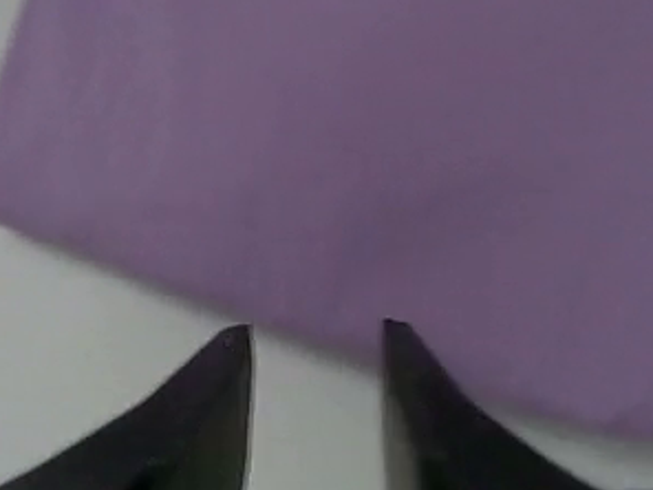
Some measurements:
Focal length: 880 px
Give me the range from the camera to the spot at pixel column 643, row 151. No need to be exact.
Answer:
About 225mm.
The spot at pixel column 7, row 9 closer than the spot at pixel column 312, row 360? Write 1 for yes and 0 for no.
Answer:
0
Tell me the distance from the viewpoint to the spot at pixel column 358, row 131. No need to be exact.
Answer:
About 250mm.
110mm — is the spot at pixel column 360, row 179 closer than that to the camera? Write 1 for yes and 0 for no.
Answer:
0
How far are the spot at pixel column 312, row 360 and the spot at pixel column 358, row 131 from each other? No need to be exact.
Answer:
About 76mm.
From this vantage point, how far off is the spot at pixel column 195, row 360? No need to be exact.
Answer:
About 125mm.
